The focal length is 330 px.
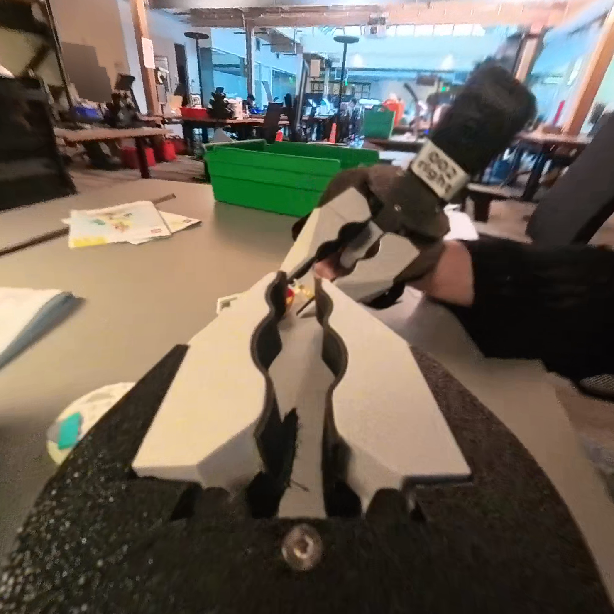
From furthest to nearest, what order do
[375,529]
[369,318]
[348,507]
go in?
[348,507] → [369,318] → [375,529]

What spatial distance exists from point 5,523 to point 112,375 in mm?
100

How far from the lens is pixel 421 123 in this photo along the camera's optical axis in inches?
191.88

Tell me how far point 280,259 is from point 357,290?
0.839 feet

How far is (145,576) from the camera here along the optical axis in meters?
0.045

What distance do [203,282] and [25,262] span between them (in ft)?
0.707

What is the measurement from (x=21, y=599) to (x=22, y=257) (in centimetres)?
47.3

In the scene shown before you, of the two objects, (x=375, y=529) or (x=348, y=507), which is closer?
(x=375, y=529)

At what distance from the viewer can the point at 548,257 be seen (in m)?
0.300

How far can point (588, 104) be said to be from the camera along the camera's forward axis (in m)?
4.724

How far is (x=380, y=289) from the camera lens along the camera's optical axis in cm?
20.3

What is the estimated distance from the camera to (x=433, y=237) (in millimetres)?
239

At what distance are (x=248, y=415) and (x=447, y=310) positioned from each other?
315 millimetres

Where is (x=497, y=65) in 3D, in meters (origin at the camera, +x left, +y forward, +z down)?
(-0.106, 0.193, -0.134)

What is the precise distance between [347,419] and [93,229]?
0.539 metres

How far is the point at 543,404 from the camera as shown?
0.778ft

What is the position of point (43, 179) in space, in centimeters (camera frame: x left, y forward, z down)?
(148.2, 186.7, -71.4)

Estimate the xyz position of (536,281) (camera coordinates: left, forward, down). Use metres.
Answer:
(-0.197, 0.291, -0.021)

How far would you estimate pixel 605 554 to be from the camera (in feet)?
0.509

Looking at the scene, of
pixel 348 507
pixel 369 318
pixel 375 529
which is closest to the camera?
pixel 375 529

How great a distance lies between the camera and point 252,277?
387 mm

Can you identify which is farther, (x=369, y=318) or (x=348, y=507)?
(x=348, y=507)
